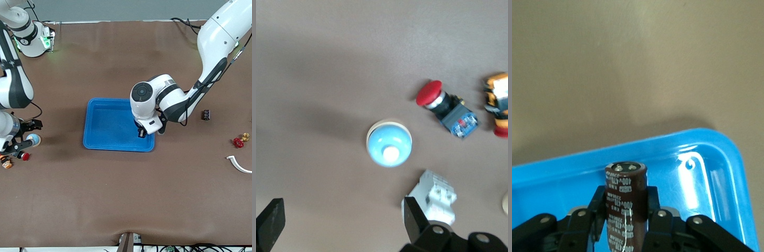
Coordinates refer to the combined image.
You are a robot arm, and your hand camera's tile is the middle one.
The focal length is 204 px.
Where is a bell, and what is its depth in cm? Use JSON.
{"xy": [389, 143], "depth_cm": 25.7}
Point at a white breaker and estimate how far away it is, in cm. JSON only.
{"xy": [433, 201], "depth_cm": 26.4}
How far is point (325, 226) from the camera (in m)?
0.361
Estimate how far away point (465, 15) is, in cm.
23.7
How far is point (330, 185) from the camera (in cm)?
33.1
